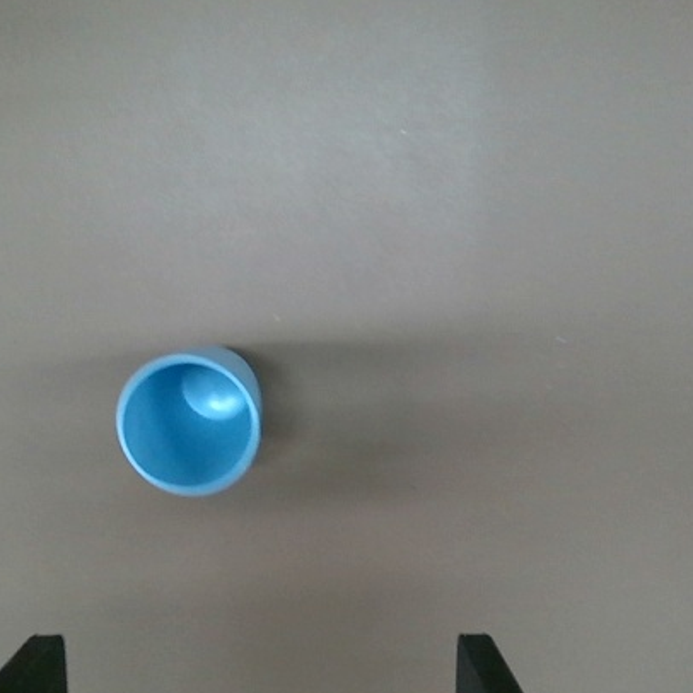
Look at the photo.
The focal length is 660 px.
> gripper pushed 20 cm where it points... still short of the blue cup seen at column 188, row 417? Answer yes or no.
yes
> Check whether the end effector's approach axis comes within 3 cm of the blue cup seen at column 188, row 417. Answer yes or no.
no
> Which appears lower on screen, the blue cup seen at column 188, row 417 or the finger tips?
the finger tips
